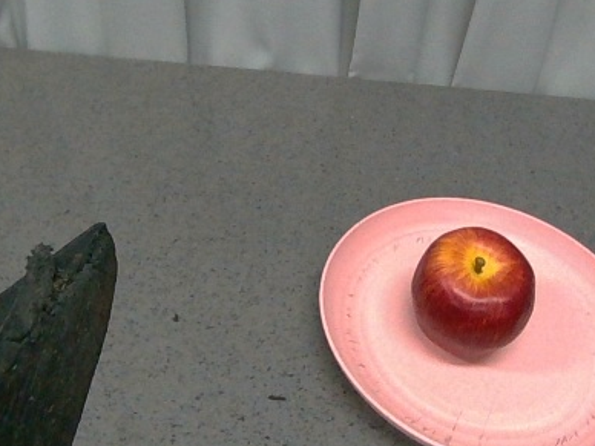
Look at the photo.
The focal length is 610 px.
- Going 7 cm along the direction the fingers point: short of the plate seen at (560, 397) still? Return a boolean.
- True
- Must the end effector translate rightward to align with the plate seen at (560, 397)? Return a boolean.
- True
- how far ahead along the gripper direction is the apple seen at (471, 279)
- About 20.8 cm.
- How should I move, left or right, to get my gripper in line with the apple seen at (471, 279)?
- Right.
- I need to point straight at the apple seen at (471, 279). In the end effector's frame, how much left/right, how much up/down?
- Right: 9.2 cm, down: 20.3 cm.
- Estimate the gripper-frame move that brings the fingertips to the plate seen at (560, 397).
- Right: 15.3 cm, down: 27.7 cm, forward: 17.6 cm.
